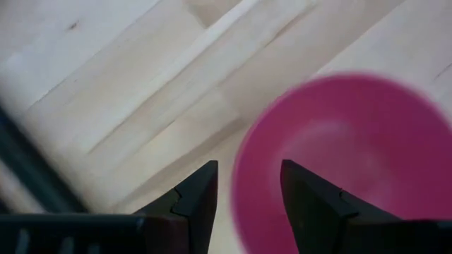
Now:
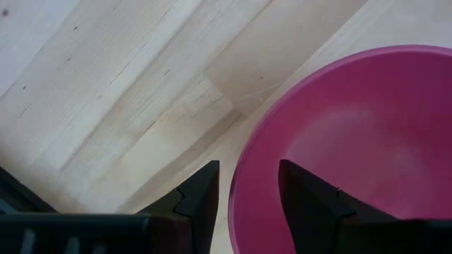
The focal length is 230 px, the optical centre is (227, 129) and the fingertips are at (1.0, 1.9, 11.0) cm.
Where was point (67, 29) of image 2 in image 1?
[120, 41]
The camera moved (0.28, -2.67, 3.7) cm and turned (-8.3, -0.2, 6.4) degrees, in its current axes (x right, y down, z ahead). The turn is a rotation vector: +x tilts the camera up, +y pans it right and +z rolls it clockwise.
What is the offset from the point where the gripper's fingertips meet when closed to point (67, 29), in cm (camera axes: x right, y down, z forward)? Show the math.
In image 1: (120, 41)
Lens distortion: small
Corrected for the turn = (120, 41) rotated by (8.3, 0.2, -6.4) degrees = (102, 14)
Disparity in x = 102 - 67 = 35 px
Pixels from centre = 102 - 227 = -125 px
Depth = (focal length * move right - pixels from centre * move ahead) / disparity = (230 * 0.28 - (-125) * 3.7) / 35 = (64.4 - (-462.5)) / 35 = 526.9 / 35 = 15.1 cm
Right of the camera ~ -10.8 cm
Down from the camera ~ -6.6 cm
From the fingertips = (right, down, depth) - fingertips = (-10.8, -6.6, 15.1) - (1.0, 1.9, 11.0) = (-11.8, -8.5, 4.1) cm
Is that point where the fingertips would close? no
